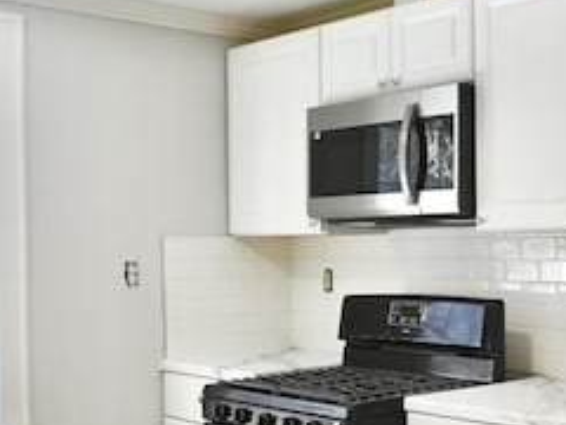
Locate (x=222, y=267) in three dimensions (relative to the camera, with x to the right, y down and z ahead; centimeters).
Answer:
(-24, 23, 426)

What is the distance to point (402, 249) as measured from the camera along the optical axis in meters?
3.84

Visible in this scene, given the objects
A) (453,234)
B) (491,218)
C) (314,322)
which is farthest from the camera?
(314,322)

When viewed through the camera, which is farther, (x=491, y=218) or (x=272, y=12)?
(x=272, y=12)

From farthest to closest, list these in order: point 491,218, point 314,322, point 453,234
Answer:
point 314,322, point 453,234, point 491,218

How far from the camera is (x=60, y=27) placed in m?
3.89

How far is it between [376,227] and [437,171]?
546 mm

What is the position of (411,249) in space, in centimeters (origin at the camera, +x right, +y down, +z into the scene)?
(49, 14, 381)

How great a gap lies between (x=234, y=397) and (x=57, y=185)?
1.09 metres

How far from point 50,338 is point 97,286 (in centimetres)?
26

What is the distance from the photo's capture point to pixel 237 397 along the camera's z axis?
3.34 m

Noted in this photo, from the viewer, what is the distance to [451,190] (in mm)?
3114

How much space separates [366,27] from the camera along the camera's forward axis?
3528 millimetres

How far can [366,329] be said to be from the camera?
375cm

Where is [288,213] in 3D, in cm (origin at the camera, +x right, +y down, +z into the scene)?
(3, 1, 394)

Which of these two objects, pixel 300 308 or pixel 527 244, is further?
pixel 300 308

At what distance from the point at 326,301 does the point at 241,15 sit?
1223 millimetres

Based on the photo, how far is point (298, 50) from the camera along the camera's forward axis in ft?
12.7

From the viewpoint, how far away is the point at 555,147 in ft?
9.37

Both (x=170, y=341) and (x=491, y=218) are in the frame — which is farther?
(x=170, y=341)

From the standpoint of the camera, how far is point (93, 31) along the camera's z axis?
3.97m

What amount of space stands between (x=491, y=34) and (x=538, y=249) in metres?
0.74

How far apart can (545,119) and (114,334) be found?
6.32 ft
